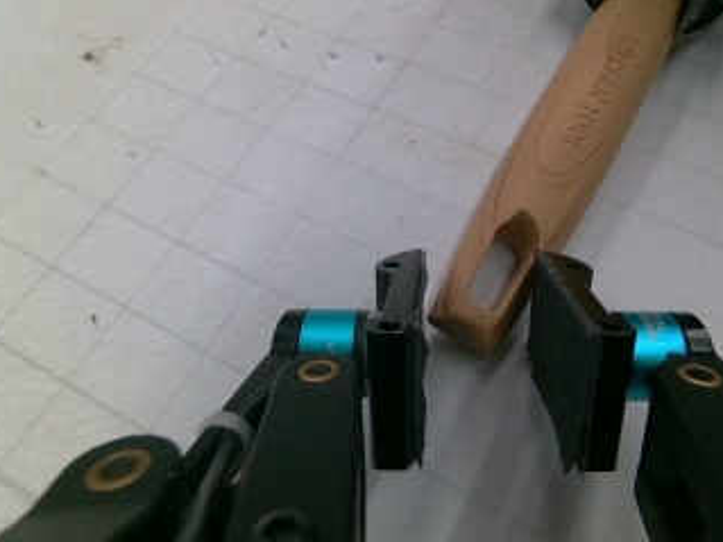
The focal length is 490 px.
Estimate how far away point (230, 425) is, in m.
0.062
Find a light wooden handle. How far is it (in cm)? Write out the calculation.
Location: (556, 164)
Edges: (515, 138), (597, 186)
Span in the image = √((597 - 515)² + (186 - 138)²) = 95 px
Actual span ≈ 2.0 cm
Depth = focal length · actual span / span in the image = 490 · 2.0 / 95 = 10.3 cm
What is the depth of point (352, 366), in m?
0.068
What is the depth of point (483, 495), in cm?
9.9
